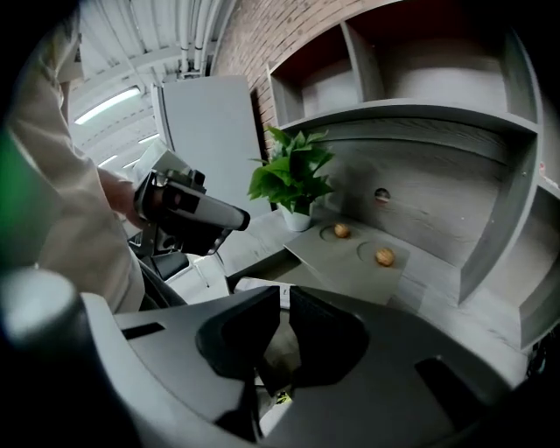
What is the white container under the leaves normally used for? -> Holding a plant
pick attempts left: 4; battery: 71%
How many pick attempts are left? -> There are 4 pick attempts left.
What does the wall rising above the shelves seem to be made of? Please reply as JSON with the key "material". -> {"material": "brick"}
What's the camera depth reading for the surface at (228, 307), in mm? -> approximately 67 mm
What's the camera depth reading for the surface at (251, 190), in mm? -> approximately 262 mm
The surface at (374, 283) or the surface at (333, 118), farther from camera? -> the surface at (333, 118)
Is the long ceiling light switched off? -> No, it's lit.
